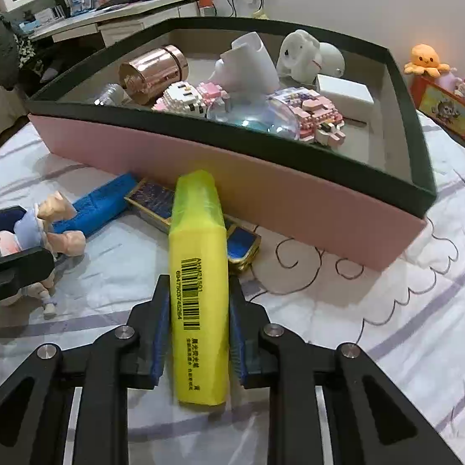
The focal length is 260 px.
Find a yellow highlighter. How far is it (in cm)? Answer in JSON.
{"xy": [199, 284], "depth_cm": 9.6}
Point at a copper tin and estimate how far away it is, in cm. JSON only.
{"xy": [153, 73], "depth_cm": 19.6}
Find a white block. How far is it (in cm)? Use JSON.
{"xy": [346, 93], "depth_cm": 16.5}
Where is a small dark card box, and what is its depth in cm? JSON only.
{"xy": [155, 198], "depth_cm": 14.2}
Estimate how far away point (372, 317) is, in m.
0.097
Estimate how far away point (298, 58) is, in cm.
18.9
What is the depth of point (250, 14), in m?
0.985
